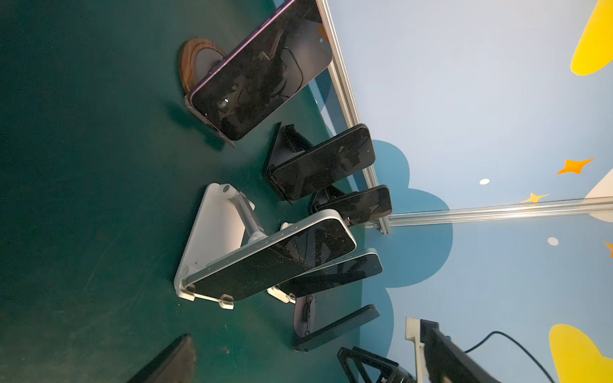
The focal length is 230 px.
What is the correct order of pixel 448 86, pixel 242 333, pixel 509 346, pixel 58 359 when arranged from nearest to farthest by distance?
1. pixel 58 359
2. pixel 242 333
3. pixel 448 86
4. pixel 509 346

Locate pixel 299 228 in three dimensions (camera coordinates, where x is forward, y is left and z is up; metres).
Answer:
(0.171, 0.006, -0.026)

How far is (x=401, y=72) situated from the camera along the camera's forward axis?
48.0 cm

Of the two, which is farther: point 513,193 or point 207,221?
point 513,193

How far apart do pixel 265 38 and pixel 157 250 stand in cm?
19.1

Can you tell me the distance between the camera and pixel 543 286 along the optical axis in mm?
633

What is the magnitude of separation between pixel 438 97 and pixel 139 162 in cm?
55.8

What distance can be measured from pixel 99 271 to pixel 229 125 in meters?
0.161

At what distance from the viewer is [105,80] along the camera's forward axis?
17.5cm

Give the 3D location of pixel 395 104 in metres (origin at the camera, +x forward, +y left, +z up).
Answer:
(0.537, -0.207, 0.187)

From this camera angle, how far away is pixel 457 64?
451 mm

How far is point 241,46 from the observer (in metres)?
0.200

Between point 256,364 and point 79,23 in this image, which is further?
point 256,364

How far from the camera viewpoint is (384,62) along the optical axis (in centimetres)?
47.0

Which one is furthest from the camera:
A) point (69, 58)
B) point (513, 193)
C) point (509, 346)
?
point (513, 193)

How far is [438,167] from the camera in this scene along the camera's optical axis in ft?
2.183

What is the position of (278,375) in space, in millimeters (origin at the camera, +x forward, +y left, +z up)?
(318, 41, -247)

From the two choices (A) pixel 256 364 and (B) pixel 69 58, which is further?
(A) pixel 256 364

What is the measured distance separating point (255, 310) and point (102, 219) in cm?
19.4

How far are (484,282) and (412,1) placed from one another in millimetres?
739

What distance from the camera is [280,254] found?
0.187m

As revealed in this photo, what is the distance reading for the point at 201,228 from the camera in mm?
224

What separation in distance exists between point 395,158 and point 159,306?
63.6cm
